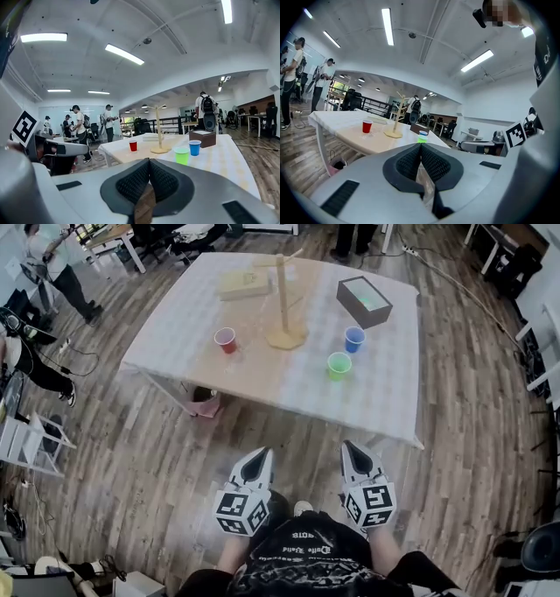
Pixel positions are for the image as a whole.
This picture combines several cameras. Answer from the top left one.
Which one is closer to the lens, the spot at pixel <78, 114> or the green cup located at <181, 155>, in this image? It's the green cup located at <181, 155>.
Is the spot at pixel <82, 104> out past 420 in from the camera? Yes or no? No
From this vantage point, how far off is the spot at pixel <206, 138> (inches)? The depth is 16.7 in.
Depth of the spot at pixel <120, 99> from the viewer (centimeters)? About 643.1 cm.
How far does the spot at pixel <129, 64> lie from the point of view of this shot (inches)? Depth: 150.1 in.
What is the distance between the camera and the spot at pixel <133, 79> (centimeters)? The spot at pixel <133, 79> sits about 505.4 cm away.
